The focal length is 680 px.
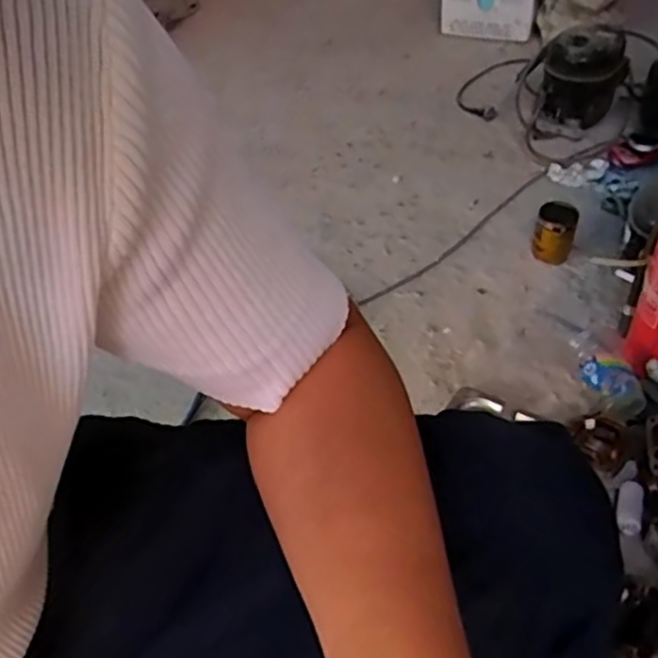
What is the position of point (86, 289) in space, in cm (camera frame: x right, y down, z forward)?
(-7.4, -1.2, 20.7)

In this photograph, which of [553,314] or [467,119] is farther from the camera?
[467,119]

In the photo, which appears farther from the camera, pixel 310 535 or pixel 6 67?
pixel 310 535

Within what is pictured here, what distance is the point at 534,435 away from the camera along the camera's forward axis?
0.370 meters

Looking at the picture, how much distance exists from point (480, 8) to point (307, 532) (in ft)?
5.812

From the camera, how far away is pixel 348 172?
4.722ft

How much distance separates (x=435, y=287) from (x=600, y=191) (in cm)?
43.2

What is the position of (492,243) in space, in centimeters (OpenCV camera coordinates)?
(29.7, -15.5, 123.1)

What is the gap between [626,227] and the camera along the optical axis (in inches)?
43.63

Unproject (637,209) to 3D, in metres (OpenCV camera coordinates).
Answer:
(0.495, -0.191, 1.088)

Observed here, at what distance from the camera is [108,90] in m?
0.180

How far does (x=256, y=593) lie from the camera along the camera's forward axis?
0.427 m

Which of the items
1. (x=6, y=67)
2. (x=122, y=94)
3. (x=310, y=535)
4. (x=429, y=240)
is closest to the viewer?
(x=6, y=67)

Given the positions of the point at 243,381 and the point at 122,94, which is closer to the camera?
the point at 122,94

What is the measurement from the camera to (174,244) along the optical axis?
0.222 metres

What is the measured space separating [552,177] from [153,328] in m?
1.245

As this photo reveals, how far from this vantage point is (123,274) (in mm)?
222

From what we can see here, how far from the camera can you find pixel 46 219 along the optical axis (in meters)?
0.186

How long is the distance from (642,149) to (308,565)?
1348 mm

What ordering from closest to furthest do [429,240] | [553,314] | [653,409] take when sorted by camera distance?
[653,409], [553,314], [429,240]

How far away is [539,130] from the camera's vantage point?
1.471 m

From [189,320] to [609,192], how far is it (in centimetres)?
123.1
